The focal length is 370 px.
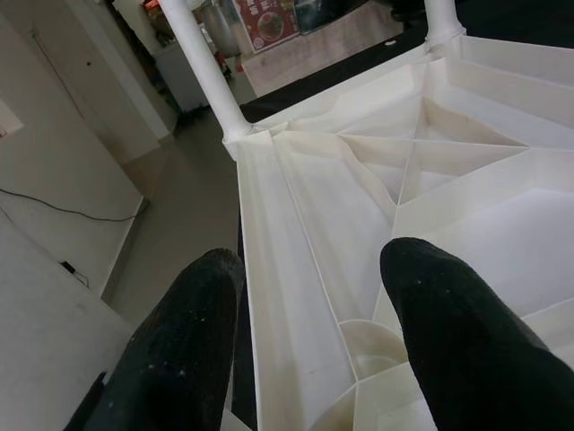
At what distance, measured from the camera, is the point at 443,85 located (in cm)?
48.6

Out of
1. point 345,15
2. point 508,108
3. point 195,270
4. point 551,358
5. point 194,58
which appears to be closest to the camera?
point 551,358

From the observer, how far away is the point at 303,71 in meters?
1.223

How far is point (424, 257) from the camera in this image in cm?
8.6

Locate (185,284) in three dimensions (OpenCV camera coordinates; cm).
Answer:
(-2.2, 1.5, 8.0)

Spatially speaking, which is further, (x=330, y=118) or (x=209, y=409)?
(x=330, y=118)

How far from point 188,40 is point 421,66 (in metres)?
0.314

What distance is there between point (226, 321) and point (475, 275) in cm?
5.4

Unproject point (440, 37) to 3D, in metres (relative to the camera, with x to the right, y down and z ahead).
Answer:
(0.218, -0.252, 0.517)

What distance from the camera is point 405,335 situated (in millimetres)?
86

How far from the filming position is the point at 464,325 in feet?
0.216

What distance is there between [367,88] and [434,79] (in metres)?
0.089

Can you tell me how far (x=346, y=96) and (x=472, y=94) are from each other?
169 mm

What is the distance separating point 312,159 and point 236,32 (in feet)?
3.468

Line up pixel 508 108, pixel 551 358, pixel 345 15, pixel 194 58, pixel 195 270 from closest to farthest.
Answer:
1. pixel 551 358
2. pixel 195 270
3. pixel 508 108
4. pixel 194 58
5. pixel 345 15

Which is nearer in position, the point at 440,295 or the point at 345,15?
the point at 440,295

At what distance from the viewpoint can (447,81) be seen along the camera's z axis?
0.485 meters

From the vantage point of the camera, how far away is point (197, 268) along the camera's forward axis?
0.286ft

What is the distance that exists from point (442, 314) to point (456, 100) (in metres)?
0.427

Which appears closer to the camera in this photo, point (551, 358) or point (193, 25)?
point (551, 358)

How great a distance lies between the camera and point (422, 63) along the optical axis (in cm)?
49.3

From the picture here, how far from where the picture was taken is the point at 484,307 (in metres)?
0.067

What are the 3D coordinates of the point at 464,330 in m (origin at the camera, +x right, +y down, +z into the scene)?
(0.032, 0.021, 0.065)
